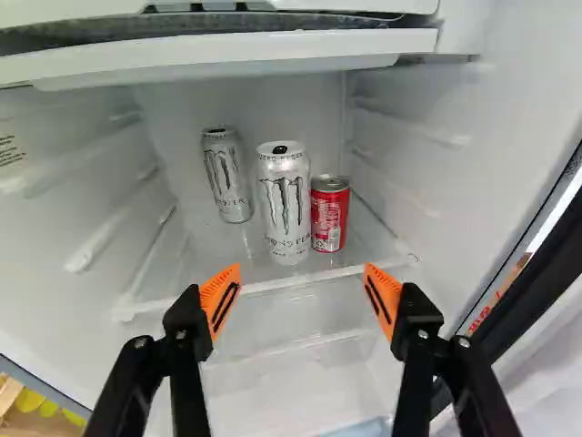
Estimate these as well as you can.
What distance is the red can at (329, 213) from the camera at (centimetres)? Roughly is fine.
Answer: It's about 29 centimetres away.
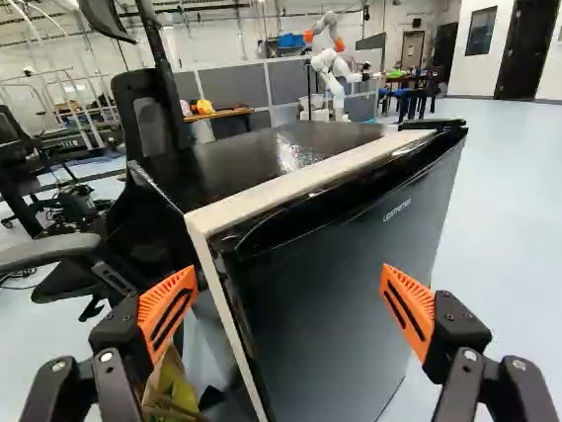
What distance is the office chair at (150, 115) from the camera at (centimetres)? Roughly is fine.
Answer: It's about 63 centimetres away.
